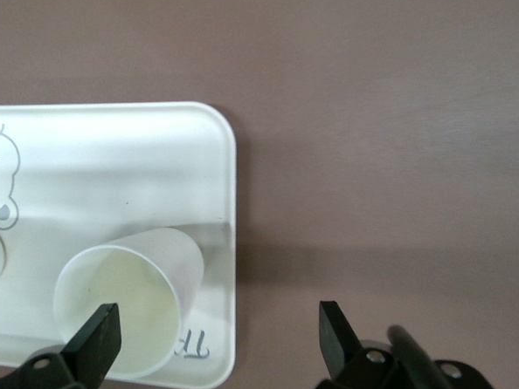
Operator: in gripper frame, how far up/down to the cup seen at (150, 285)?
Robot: 0.029m down
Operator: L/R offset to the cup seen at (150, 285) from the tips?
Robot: 0.058m left
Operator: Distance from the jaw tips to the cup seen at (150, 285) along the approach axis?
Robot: 0.093m
